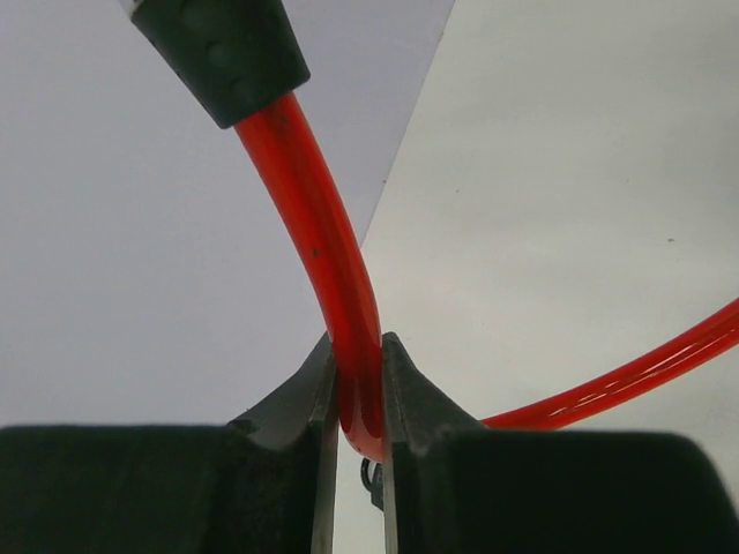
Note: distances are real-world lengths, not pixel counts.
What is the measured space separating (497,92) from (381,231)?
21.9cm

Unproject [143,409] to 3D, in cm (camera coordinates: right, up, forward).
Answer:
(-27.7, -15.3, 54.0)

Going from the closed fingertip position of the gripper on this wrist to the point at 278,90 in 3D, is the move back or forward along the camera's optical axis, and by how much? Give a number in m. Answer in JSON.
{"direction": "back", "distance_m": 0.072}

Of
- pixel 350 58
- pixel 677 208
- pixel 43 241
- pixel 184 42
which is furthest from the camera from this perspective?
pixel 350 58

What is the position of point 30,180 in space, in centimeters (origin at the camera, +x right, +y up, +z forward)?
(-34.0, 10.2, 44.1)

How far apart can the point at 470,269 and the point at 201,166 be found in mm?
325

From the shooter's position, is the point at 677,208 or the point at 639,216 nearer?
the point at 677,208

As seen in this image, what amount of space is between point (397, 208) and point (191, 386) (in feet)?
1.140

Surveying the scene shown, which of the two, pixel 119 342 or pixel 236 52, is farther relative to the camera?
pixel 119 342

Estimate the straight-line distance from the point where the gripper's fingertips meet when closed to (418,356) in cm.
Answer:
32.7

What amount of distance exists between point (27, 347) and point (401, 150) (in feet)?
1.645

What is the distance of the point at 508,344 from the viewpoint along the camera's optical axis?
37.9 centimetres

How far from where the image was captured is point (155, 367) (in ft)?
1.760

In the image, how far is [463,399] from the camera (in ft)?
1.315

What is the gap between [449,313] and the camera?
448mm

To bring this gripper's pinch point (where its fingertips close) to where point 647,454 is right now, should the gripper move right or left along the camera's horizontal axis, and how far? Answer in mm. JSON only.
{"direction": "right", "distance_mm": 25}

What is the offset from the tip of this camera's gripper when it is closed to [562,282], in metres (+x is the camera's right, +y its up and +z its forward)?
(0.154, 0.019, 0.203)

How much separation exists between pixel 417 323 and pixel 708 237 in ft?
0.897

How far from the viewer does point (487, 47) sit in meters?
0.529

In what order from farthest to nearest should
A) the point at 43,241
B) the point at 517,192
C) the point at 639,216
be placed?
the point at 43,241, the point at 517,192, the point at 639,216

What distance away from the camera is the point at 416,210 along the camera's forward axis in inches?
21.67

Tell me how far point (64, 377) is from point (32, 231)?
16.3 centimetres

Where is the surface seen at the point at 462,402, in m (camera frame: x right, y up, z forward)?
(0.081, -0.107, 0.401)

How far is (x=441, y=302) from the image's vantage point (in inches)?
18.22

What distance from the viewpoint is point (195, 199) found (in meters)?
0.519

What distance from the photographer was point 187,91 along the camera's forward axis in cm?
49.2

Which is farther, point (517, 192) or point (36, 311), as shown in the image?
point (36, 311)
